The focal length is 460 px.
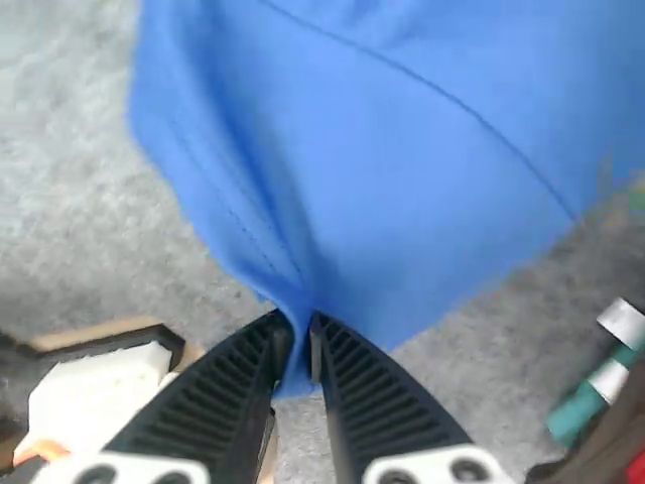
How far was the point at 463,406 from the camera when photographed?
217mm

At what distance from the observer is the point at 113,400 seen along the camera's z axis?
0.190 metres

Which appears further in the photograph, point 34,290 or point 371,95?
point 34,290

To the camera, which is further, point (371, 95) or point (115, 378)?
point (115, 378)

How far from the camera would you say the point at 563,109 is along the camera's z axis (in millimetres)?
160

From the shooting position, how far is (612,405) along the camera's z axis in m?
0.174

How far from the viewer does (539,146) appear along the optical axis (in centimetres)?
15.8

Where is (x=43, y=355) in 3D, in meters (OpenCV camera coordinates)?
(-0.120, 0.052, 0.202)

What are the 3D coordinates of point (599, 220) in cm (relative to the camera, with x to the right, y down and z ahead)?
(10.9, -0.7, 17.8)

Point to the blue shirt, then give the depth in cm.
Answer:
[383, 171], 16.0 cm

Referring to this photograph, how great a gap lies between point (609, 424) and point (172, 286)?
17.8 cm

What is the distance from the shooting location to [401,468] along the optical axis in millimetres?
73

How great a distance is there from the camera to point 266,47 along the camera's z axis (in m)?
0.144

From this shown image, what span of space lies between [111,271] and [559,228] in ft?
0.581

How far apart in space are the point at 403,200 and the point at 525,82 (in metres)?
0.055

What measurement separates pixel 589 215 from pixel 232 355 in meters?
0.147

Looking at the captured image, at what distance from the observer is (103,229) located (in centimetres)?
17.8

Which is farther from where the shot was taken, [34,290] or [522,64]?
[34,290]
